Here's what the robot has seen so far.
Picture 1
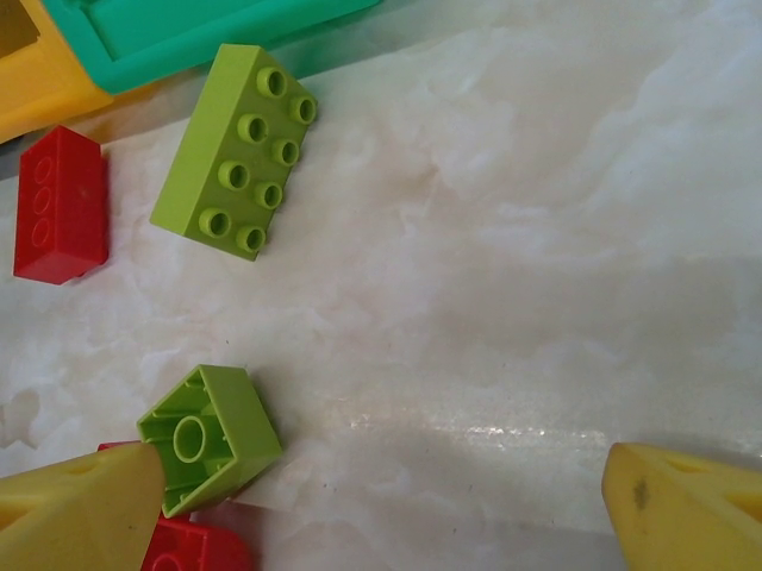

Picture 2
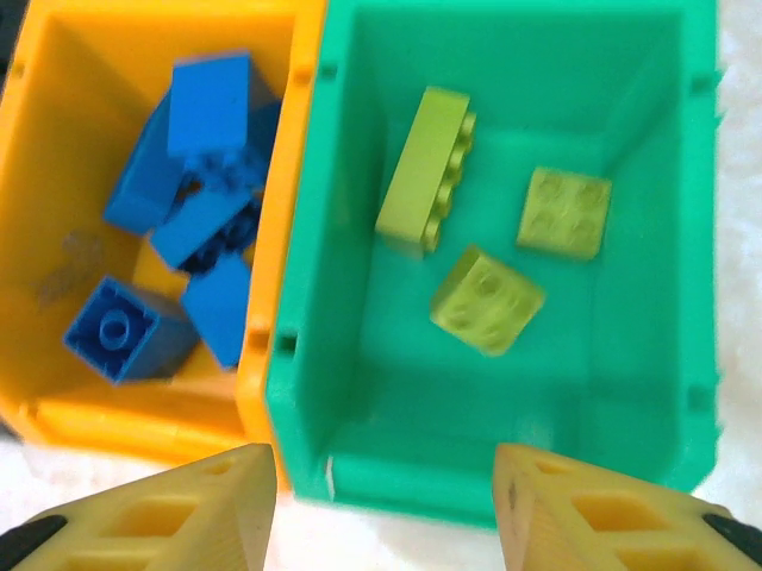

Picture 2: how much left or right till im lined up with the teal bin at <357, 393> Left 11 millimetres.
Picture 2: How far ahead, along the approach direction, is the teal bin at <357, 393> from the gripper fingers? 98 millimetres.
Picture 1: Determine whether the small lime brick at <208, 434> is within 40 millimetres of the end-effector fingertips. No.
